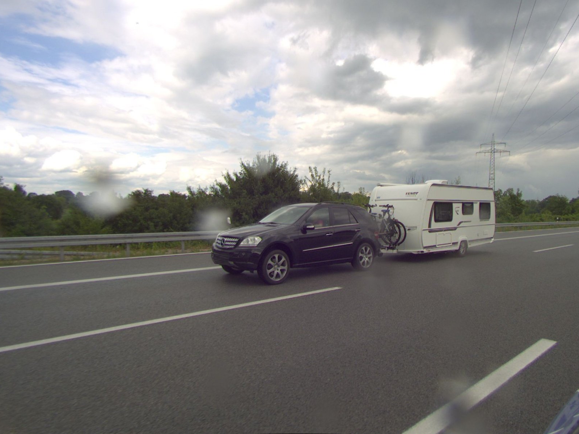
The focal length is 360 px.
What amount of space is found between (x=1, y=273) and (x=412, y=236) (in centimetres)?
1102

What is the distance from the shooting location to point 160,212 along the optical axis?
1945cm

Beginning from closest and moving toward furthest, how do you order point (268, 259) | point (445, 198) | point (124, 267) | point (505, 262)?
point (268, 259), point (124, 267), point (505, 262), point (445, 198)

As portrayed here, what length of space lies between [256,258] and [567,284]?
21.9ft

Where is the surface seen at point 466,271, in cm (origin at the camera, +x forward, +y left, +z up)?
(916, -458, -136)

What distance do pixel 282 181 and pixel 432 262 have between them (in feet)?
48.7

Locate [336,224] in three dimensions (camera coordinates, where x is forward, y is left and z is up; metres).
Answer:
(8.96, -1.19, -0.19)

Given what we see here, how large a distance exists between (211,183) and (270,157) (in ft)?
13.8

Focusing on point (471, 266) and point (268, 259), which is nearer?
point (268, 259)

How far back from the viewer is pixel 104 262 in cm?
1077

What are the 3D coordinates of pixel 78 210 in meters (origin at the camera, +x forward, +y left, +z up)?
(18.35, 10.56, 0.31)

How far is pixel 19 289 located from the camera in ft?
22.9

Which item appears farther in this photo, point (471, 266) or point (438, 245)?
point (438, 245)

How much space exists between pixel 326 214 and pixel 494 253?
8053 mm

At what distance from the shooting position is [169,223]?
65.7ft

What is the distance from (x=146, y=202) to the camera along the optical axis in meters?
19.8

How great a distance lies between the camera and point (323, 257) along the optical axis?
851 cm

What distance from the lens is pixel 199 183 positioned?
2574cm

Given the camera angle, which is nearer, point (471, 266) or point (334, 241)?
point (334, 241)

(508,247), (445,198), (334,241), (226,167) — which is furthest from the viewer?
(226,167)

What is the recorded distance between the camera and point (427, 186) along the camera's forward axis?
37.7 feet

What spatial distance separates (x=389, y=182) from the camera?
1322cm

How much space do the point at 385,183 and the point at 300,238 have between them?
6301 millimetres
